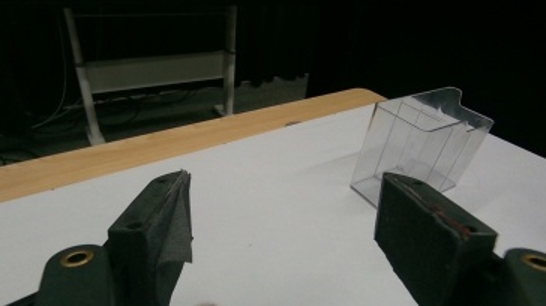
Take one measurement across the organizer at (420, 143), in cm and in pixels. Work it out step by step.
Actual span ≈ 13.6 cm
Edges: (359, 158), (489, 129)
Apparent span = √((489 - 359)² + (158 - 129)²) = 133 px
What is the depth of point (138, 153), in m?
0.425
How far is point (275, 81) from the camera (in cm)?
242.6
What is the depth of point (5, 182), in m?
0.359
